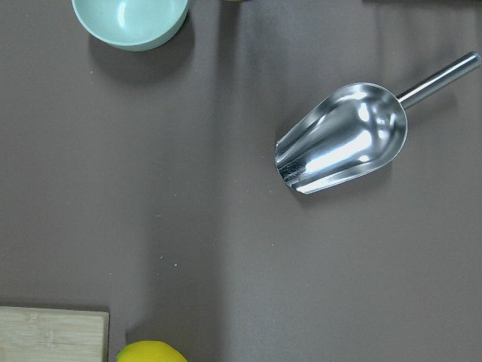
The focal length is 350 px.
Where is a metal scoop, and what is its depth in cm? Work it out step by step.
Location: (354, 132)
Endpoints: (367, 83), (395, 155)
Apparent span = sqrt((395 - 367)^2 + (155 - 83)^2) = 77 px
True span ≈ 8.6 cm
Depth = focal length * true span / apparent span = 350 * 8.6 / 77 = 39.1 cm
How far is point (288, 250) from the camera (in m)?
0.411
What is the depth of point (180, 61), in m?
0.435
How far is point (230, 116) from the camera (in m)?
0.427
